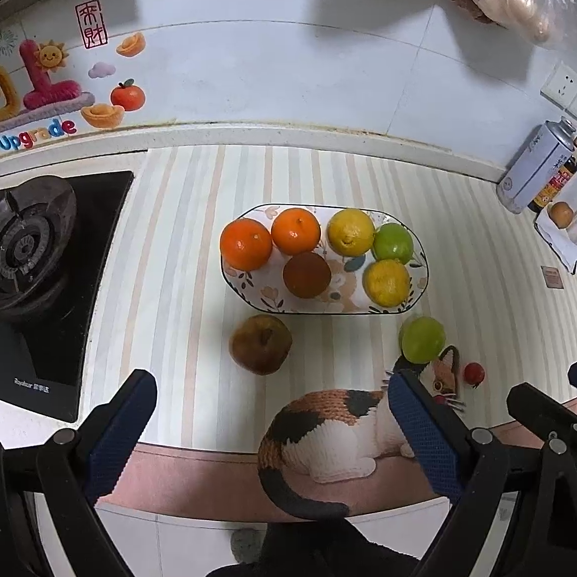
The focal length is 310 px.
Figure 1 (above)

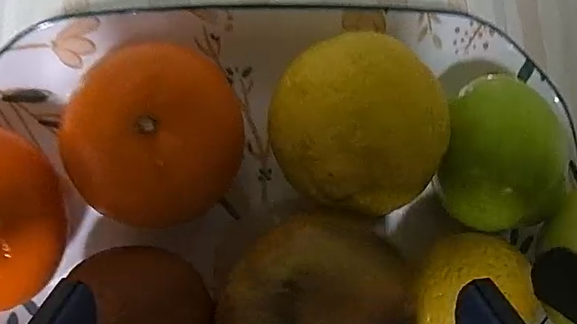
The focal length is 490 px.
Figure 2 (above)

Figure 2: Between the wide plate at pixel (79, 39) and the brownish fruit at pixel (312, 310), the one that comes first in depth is the brownish fruit.
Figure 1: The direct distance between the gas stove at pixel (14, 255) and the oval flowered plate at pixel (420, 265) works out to 619mm.
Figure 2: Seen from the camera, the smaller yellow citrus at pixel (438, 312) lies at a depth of 151mm.
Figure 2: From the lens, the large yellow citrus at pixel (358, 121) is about 141mm away.
